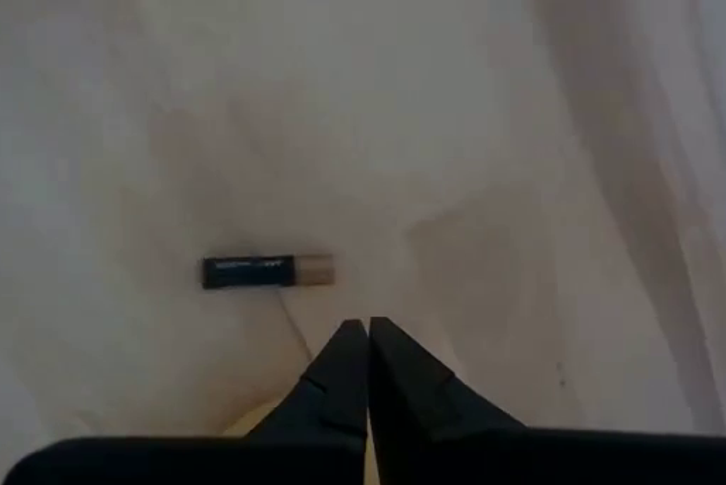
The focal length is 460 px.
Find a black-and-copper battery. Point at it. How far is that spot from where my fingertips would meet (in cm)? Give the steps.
Where the fingertips would meet: at (354, 336), depth: about 10.9 cm
Black-and-copper battery: at (239, 270), depth: about 14.8 cm
Forward = object depth - fingertip depth = 14.8 - 10.9 = 3.9 cm
Right of the fingertips: about -3.3 cm
Down from the fingertips: about -1.4 cm
Distance = sqrt(forward^2 + right^2 + down^2) = sqrt(3.9^2 + (-3.3)^2 + (-1.4)^2) = 5.3 cm
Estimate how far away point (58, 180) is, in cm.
13.9
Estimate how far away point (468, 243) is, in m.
0.158
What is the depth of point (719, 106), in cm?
15.6
